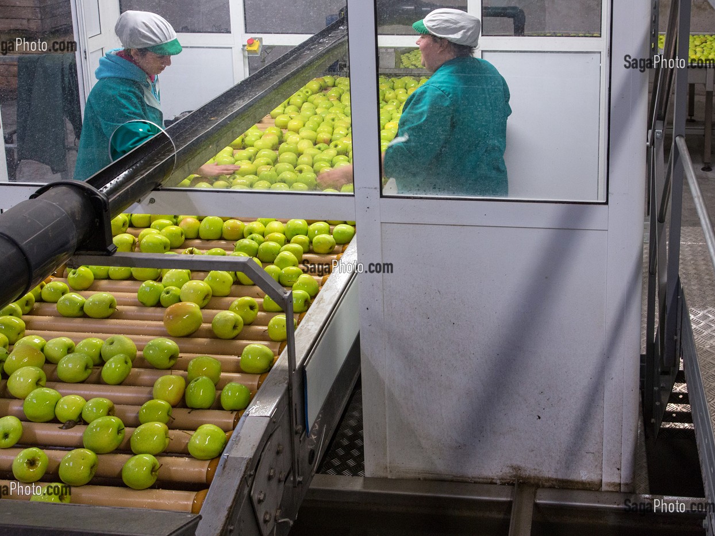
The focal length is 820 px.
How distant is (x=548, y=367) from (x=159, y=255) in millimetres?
1320

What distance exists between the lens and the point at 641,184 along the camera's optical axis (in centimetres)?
236

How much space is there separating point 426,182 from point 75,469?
130cm

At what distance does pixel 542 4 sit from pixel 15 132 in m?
1.77

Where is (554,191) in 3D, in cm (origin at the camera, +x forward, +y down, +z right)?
(244, -23, 59)

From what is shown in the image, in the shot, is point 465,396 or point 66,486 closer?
point 66,486

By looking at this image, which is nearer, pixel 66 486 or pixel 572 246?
pixel 66 486

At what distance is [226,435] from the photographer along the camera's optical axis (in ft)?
6.71

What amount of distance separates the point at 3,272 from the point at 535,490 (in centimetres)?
186

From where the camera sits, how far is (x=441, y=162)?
98.5 inches

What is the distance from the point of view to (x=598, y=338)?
2560mm

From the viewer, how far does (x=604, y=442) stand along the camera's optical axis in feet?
8.77

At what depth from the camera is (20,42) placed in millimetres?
2697

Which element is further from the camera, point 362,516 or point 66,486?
point 362,516

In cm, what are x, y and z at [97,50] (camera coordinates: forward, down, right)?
(272, -73, -87)

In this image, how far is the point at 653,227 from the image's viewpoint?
9.32 feet

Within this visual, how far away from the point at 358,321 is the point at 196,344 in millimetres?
729

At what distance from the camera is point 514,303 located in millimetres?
2587

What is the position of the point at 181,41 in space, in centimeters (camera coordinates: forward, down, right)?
(265, -74, -57)

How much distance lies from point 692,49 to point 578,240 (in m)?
5.50

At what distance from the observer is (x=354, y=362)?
3.02m
